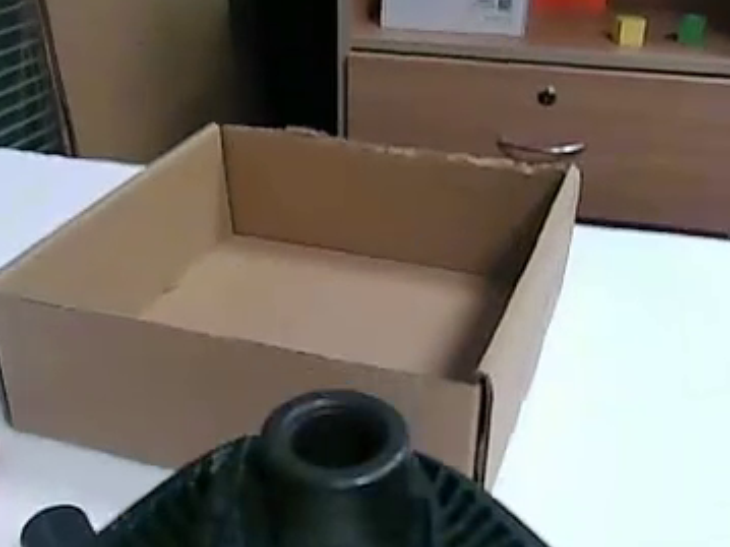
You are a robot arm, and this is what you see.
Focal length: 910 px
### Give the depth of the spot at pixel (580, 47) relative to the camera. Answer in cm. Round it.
The depth of the spot at pixel (580, 47) is 117 cm.

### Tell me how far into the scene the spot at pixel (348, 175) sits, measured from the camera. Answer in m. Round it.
The range from the camera to the spot at pixel (348, 175) is 0.39 m.

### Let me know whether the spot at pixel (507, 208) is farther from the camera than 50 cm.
Nope.

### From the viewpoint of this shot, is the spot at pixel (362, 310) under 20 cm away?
Nope.

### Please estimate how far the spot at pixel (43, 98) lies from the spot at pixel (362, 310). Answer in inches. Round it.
distance from the spot at pixel (43, 98) to the spot at pixel (362, 310) is roughly 40 in

